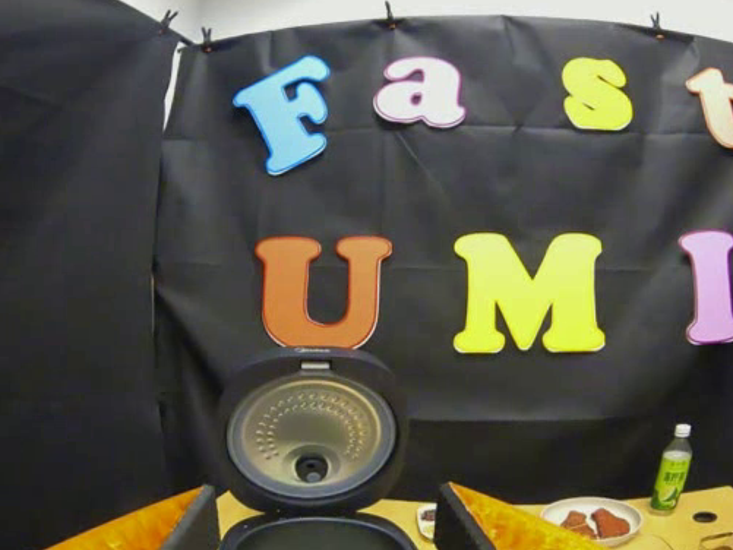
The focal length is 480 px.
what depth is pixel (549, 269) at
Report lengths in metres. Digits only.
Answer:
0.980
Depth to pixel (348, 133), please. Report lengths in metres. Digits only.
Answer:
1.079
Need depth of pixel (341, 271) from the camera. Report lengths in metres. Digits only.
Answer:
1.045
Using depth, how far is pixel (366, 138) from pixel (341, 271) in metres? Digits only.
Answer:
0.368
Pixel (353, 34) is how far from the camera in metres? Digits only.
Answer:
1.100
